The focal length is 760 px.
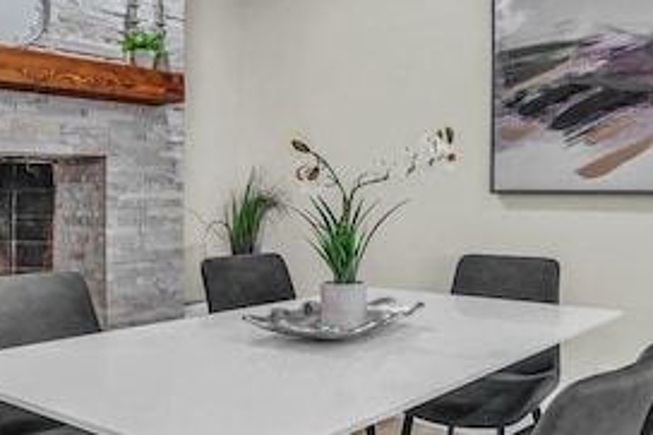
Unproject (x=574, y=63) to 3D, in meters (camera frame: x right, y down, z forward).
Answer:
(1.02, -0.63, 3.05)

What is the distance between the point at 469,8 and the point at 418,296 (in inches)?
59.5

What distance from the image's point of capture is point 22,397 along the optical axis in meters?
1.37

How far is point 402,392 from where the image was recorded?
1.37m

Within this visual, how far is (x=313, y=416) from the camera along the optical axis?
123 cm

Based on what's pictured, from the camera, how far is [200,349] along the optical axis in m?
1.78

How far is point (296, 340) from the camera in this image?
6.21ft

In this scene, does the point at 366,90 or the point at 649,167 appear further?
the point at 366,90

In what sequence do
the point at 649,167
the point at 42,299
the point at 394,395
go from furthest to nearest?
the point at 649,167
the point at 42,299
the point at 394,395

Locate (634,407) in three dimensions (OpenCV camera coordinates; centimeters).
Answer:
(43, 26, 104)

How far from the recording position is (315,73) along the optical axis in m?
4.02

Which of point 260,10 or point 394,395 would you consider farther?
point 260,10

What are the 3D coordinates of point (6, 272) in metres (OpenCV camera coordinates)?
(-1.44, 0.25, 3.47)

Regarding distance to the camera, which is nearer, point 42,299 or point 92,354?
point 92,354

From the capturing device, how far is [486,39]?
3353 millimetres

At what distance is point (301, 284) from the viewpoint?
4.15 metres

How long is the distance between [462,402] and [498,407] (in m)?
0.11

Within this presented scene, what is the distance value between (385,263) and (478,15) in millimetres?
1264

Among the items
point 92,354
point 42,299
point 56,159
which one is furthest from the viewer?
point 56,159

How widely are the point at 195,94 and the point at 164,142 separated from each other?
681mm

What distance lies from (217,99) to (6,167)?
127 cm

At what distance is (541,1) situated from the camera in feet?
10.3

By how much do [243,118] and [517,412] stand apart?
258 centimetres
